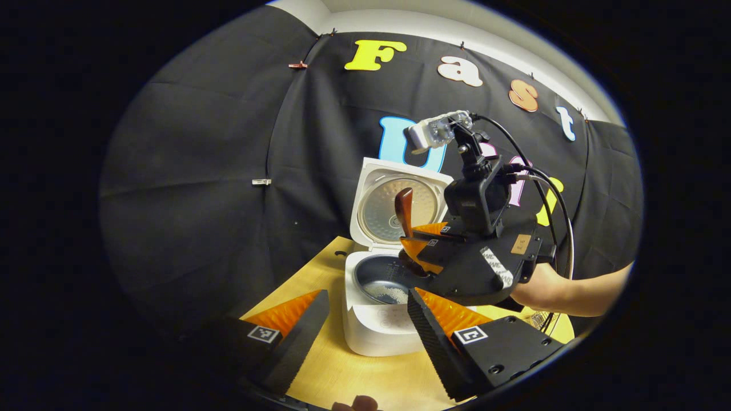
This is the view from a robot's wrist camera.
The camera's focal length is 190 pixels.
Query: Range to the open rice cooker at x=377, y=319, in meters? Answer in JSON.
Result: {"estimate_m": 0.211}
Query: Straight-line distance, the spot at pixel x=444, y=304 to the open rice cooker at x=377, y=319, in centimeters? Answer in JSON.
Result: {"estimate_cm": 15.2}
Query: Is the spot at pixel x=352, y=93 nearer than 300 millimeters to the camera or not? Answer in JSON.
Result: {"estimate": false}
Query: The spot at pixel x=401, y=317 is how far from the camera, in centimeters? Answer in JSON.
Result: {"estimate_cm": 22.1}
